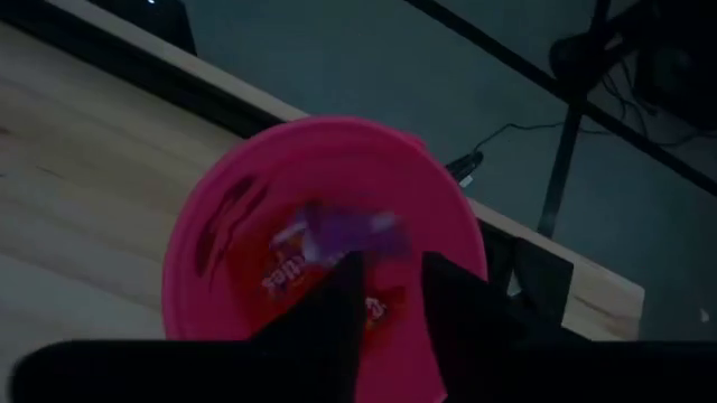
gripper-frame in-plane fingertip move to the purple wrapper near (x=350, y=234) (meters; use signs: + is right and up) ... -0.02, -0.05
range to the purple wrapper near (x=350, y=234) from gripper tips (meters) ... 0.13
